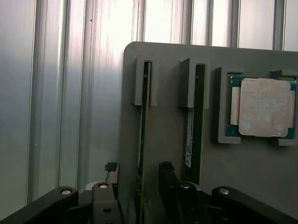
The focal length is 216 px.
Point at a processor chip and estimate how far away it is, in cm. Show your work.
Position in the image: (262, 106)
Endpoints: (230, 106), (293, 109)
Span in pixels = sqrt((293 - 230)^2 + (109 - 106)^2) = 63 px
True span ≈ 4.8 cm
Distance = focal length * true span / span in pixels = 216 * 4.8 / 63 = 16.5 cm
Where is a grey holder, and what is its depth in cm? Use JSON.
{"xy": [167, 136], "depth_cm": 16.9}
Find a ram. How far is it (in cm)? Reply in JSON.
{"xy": [143, 125], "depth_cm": 15.6}
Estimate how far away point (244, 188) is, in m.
0.171
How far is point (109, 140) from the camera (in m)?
0.174
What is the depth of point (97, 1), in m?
0.178
